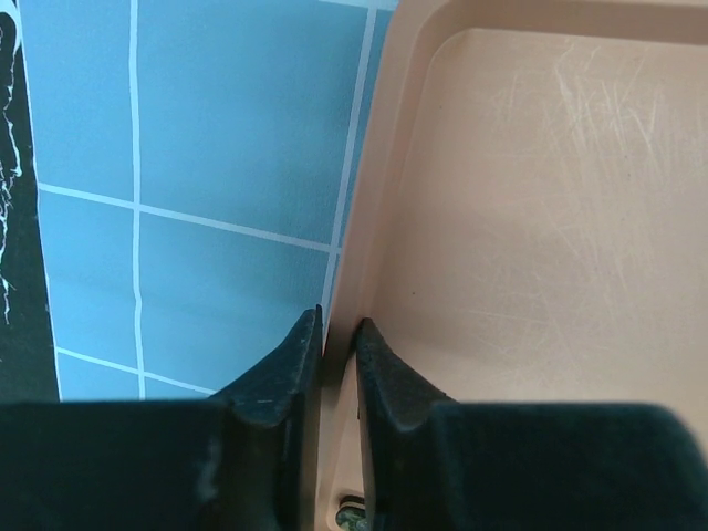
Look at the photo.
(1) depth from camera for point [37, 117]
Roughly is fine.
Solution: Roughly 17 cm.
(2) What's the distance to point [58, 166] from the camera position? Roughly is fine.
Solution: Roughly 17 cm.
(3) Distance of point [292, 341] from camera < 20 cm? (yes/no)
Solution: Yes.
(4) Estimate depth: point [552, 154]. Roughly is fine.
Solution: Roughly 13 cm.
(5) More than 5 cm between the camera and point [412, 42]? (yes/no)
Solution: Yes.
